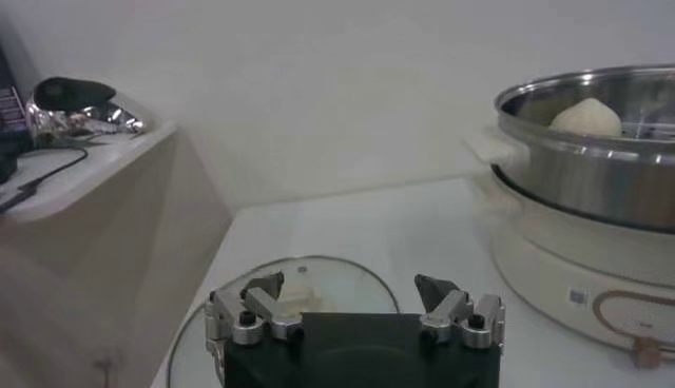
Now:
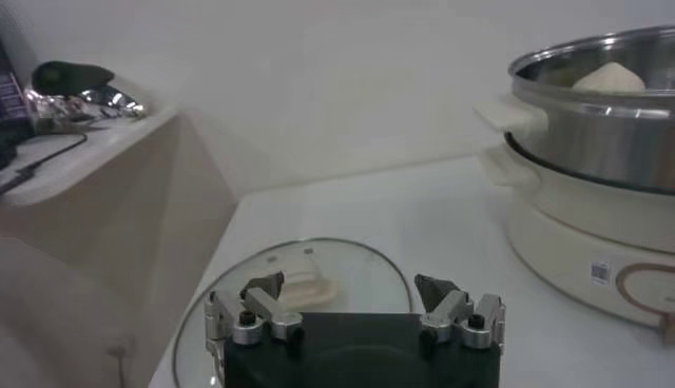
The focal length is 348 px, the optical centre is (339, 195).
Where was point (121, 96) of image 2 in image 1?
[121, 112]
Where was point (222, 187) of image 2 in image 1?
[217, 201]
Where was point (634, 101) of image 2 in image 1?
[606, 143]
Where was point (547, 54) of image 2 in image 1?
[531, 87]
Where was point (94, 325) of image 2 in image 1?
[82, 337]
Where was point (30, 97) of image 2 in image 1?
[31, 111]
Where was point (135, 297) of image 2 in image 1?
[125, 310]
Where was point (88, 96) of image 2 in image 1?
[88, 112]
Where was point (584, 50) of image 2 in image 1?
[565, 84]
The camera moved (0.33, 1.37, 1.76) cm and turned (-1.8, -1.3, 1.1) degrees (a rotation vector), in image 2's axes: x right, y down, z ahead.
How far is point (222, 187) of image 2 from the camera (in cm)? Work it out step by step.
Match in image 1: (217, 201)
Lens distortion: small
Corrected for the turn = (217, 201) rotated by (1.8, 1.3, -1.1) degrees = (226, 192)
Parallax in y = 192 − 187 = 5 px, too small to triangulate
Depth by eye ≈ 73.9 cm
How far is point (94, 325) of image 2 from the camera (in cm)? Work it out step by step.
Match in image 1: (82, 337)
Lens distortion: small
Corrected for the turn = (82, 337) rotated by (1.8, 1.3, -1.1) degrees = (100, 327)
Parallax in x = 100 − 94 = 6 px, too small to triangulate
Depth by eye ≈ 93.9 cm
